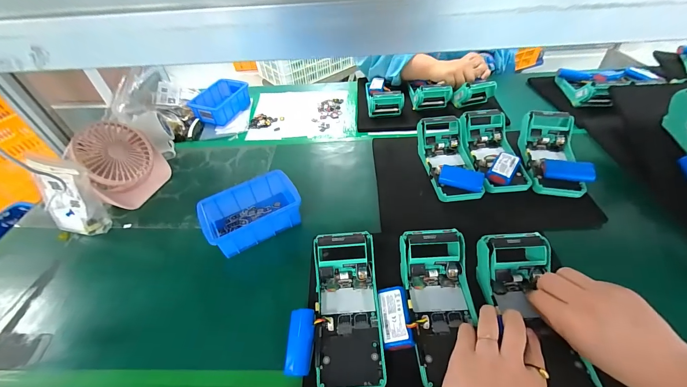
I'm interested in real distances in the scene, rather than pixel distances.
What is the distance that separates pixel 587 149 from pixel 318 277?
607 millimetres

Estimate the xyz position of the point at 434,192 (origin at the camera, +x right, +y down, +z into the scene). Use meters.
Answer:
(0.156, -0.002, 0.496)

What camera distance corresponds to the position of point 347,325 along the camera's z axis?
1.132 ft

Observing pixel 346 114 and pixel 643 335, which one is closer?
pixel 643 335

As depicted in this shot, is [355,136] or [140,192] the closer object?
[140,192]

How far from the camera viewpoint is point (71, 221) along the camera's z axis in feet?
1.579

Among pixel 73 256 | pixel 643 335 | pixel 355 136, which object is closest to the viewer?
pixel 643 335

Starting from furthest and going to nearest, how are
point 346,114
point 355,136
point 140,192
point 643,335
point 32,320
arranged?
point 346,114 > point 355,136 > point 140,192 > point 32,320 > point 643,335

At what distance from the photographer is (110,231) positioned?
0.501 metres

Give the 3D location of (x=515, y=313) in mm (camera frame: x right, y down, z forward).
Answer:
(180, 126, 305)

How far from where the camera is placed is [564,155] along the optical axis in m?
0.540

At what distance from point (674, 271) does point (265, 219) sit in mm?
570

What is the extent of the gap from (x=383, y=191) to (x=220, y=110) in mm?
477

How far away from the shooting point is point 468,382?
0.258m

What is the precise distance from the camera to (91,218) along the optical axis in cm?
47.8

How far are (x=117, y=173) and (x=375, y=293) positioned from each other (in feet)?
1.572

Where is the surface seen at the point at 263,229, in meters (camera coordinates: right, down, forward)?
(-0.125, 0.057, 0.455)

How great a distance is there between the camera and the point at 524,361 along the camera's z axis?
10.72 inches

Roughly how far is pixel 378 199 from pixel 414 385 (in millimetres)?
281

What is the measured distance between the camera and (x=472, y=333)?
29.9 cm

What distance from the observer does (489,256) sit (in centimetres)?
35.0

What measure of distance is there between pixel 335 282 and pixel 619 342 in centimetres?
28.5

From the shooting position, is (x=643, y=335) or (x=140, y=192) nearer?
(x=643, y=335)
